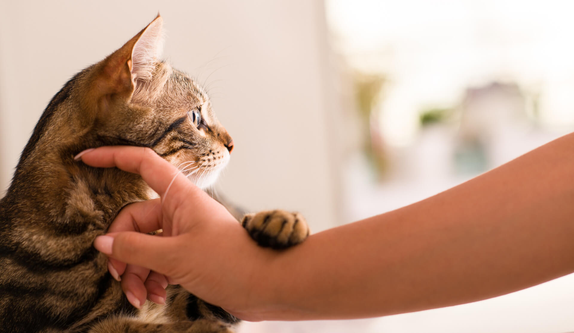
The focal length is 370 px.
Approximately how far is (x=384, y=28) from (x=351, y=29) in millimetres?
184

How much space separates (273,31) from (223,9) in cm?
26

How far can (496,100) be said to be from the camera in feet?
7.04

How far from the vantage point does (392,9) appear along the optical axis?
2047mm

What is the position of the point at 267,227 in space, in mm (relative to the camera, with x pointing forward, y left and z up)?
(481, 25, -79)

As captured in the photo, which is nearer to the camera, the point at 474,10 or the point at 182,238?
the point at 182,238

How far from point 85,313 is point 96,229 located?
126mm

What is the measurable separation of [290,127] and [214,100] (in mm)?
402

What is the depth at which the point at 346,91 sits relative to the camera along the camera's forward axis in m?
2.09

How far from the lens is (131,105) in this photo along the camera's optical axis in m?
0.66

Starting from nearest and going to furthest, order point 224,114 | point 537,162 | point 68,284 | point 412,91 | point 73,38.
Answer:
point 537,162 → point 68,284 → point 73,38 → point 224,114 → point 412,91

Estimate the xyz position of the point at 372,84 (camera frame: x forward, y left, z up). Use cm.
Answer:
(212, -49, 46)

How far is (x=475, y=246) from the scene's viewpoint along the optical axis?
456 mm

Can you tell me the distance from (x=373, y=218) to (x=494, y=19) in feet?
6.79

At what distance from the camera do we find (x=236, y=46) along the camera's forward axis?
5.86 ft

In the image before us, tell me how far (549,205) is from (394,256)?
194 mm

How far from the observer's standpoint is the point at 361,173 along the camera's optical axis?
2.11 m

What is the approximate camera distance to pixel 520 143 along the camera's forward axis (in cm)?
217

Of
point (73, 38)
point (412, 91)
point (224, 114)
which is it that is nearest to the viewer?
point (73, 38)

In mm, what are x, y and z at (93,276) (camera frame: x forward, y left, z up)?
(575, 298, -170)

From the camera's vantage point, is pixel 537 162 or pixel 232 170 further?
pixel 232 170

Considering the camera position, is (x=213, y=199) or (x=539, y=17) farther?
(x=539, y=17)

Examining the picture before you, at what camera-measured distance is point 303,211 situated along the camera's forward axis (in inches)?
76.4
